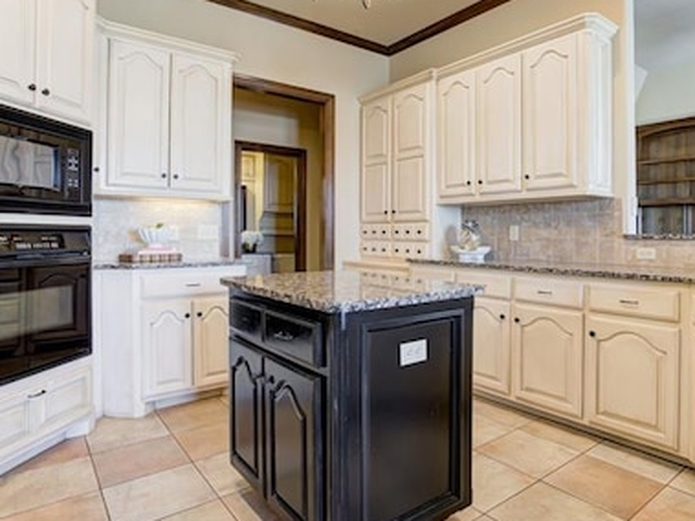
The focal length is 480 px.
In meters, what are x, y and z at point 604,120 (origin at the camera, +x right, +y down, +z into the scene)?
(1.60, -0.87, 2.80)

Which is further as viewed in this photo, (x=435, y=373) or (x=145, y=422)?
(x=145, y=422)

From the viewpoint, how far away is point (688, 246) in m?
2.55

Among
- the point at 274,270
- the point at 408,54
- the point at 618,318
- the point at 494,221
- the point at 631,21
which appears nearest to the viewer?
the point at 618,318

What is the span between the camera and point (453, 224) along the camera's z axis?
390cm

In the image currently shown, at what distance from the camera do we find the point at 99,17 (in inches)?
118

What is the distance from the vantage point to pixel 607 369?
246cm

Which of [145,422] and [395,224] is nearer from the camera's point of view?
[145,422]

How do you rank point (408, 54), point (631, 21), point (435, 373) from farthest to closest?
1. point (408, 54)
2. point (631, 21)
3. point (435, 373)

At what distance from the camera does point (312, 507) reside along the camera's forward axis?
159 cm

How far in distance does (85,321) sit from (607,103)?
10.8 feet

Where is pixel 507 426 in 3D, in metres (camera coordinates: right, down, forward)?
(0.94, 0.96, 2.77)

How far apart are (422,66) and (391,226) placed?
61.5 inches

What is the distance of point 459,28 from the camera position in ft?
13.0

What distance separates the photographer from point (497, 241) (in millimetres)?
3718

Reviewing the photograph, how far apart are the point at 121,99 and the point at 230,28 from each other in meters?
1.19

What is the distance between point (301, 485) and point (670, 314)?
184cm

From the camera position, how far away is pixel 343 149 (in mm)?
4391

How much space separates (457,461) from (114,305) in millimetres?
2247

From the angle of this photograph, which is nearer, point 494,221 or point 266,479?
point 266,479

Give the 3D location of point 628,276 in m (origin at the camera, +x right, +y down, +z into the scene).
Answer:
(1.41, 0.08, 2.30)

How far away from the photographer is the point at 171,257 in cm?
334

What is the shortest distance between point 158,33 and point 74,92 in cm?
100
